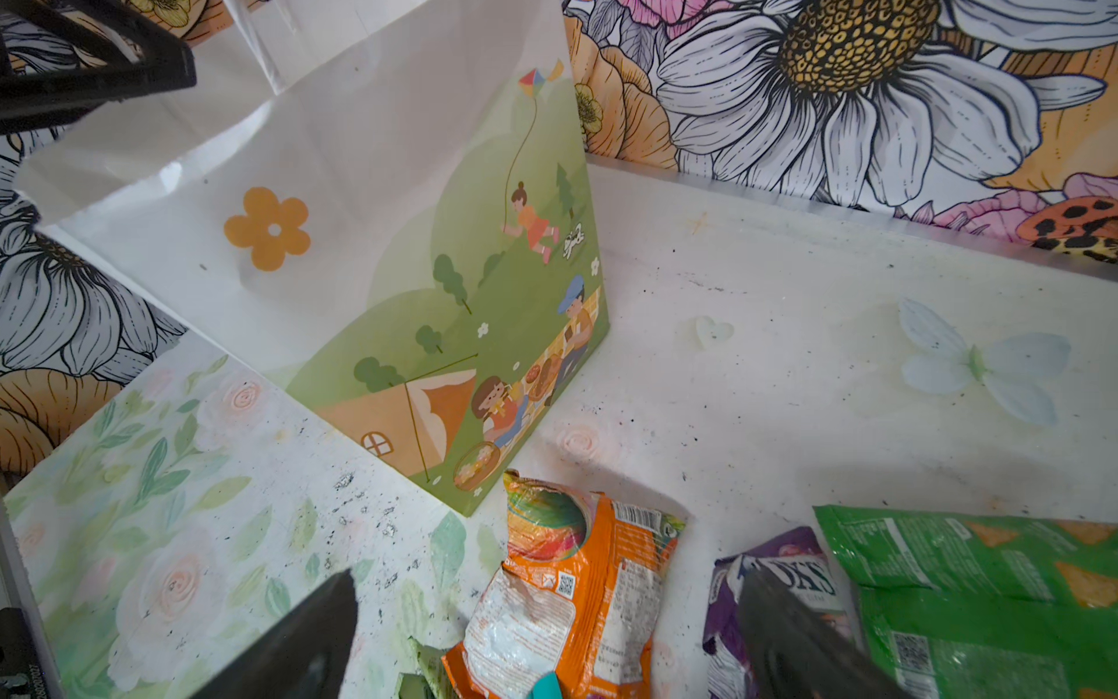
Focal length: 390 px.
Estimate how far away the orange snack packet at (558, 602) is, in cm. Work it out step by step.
Real size ≈ 10.6 cm
Endpoints: (489, 585), (654, 626)
Size in the image = √((654 − 489)² + (626 − 585)²) = 170 px
Depth = focal length × real size / size in the image = 390 × 10.6 / 170 = 24.3 cm
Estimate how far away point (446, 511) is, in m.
0.33
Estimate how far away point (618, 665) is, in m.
0.22
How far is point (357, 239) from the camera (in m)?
0.15
